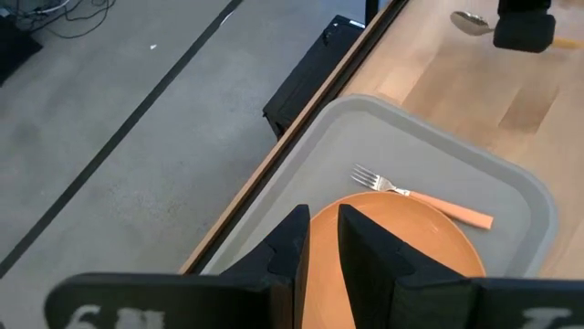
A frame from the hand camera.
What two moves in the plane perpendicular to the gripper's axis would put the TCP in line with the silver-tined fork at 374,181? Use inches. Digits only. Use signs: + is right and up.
[4.5, -4.8]

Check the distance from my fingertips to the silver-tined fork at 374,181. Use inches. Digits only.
14.6

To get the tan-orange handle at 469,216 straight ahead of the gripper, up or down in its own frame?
down

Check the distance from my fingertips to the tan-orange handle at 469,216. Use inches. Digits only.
15.1

